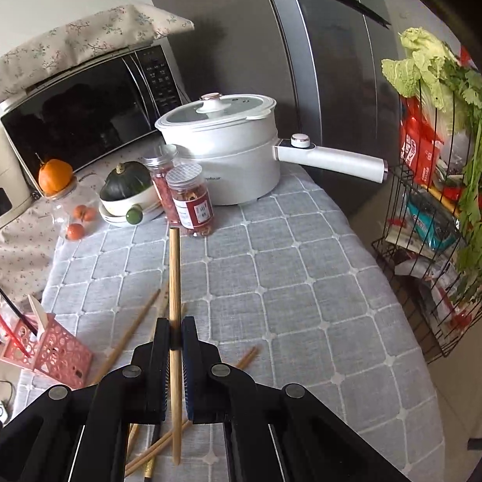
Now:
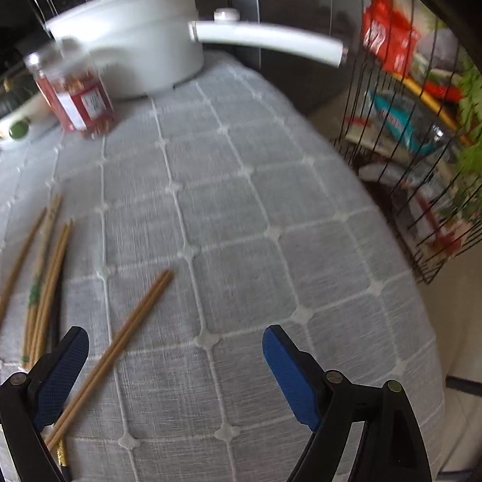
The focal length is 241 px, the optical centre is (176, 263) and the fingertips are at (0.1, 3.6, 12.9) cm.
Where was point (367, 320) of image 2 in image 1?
[381, 382]
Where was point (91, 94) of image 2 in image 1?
[201, 204]
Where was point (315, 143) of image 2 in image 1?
[360, 255]
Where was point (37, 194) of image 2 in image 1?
[150, 275]
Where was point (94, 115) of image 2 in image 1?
[201, 220]
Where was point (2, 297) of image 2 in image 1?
[116, 349]
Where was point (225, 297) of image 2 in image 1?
[290, 366]
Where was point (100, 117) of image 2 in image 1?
[204, 222]
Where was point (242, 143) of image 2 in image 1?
[309, 257]
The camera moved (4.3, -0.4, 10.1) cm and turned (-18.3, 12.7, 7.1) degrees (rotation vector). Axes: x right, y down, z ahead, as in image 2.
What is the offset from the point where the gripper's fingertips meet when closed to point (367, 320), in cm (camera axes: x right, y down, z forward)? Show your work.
Same point in image 1: (381, 382)
Lens distortion: too large to triangulate
Estimated depth ≈ 13.7 cm
Right of the camera ≈ 14.6 cm
Down from the camera ≈ 4.4 cm
From the fingertips = (right, down, depth) − fingertips = (14.6, 4.4, 13.7) − (0.1, 3.6, 12.9) = (14.5, 0.8, 0.8) cm
Between the fingers? no
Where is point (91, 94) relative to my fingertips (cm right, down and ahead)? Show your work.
Same point in image 1: (201, 204)
Lens distortion: too large to triangulate
Estimated depth ≈ 21.6 cm
Right of the camera ≈ -10.0 cm
Down from the camera ≈ -19.7 cm
From the fingertips = (right, down, depth) − fingertips = (-10.0, -19.7, 21.6) − (0.1, 3.6, 12.9) = (-10.1, -23.3, 8.7) cm
Between the fingers? no
